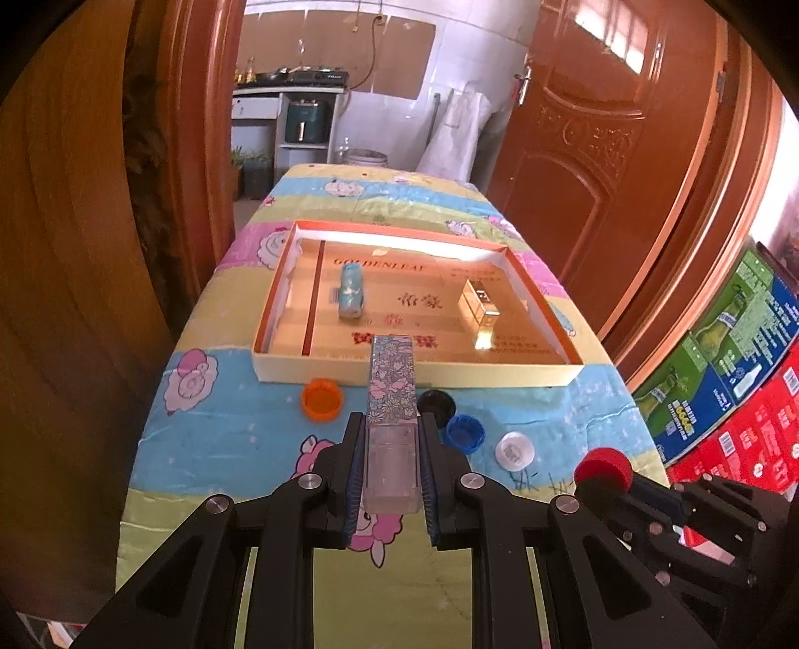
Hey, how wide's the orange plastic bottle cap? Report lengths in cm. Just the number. 3.1
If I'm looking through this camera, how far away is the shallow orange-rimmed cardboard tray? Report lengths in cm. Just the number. 36.8
